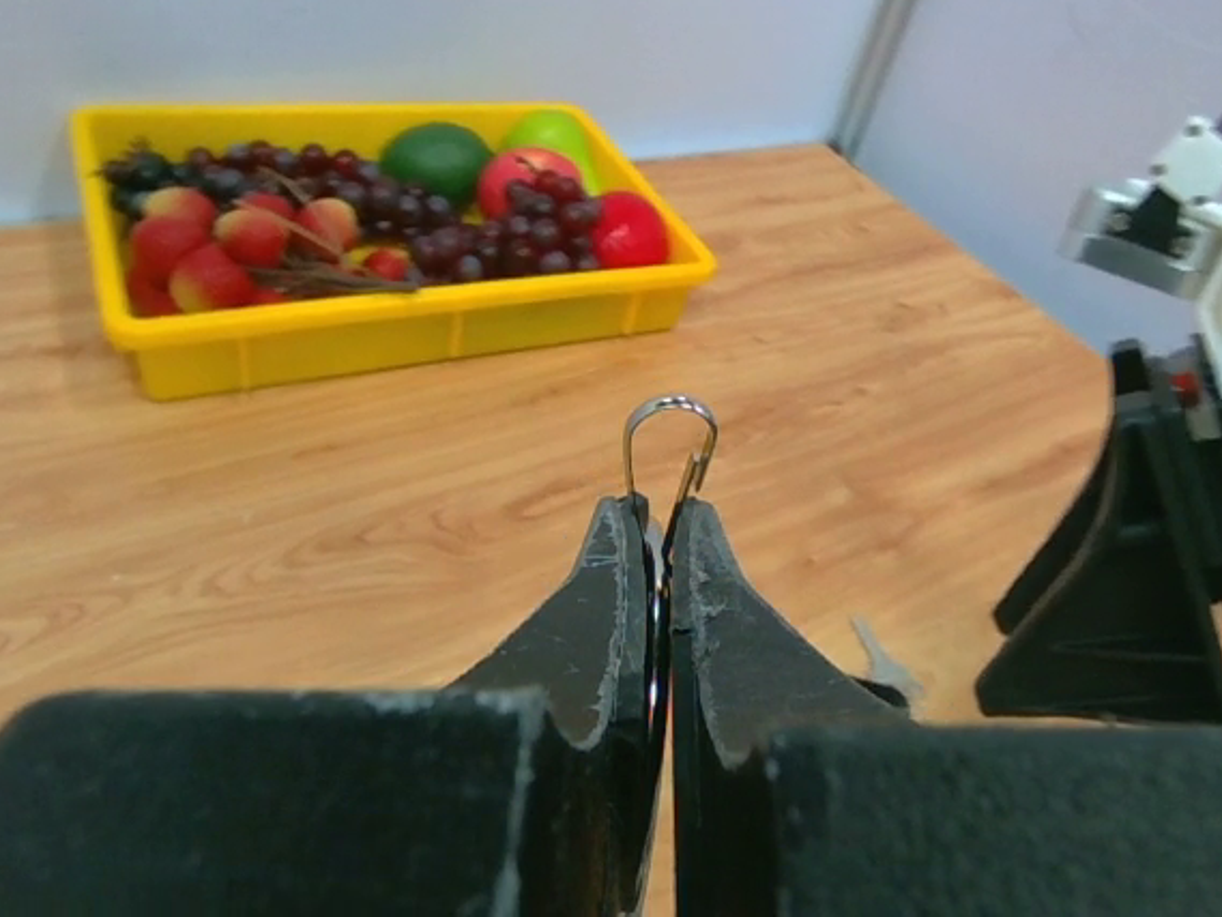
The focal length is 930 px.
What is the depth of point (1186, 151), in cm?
25.8
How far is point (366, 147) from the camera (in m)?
0.70
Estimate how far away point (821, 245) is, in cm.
83.2
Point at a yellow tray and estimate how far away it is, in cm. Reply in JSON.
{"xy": [207, 353], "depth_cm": 50.0}
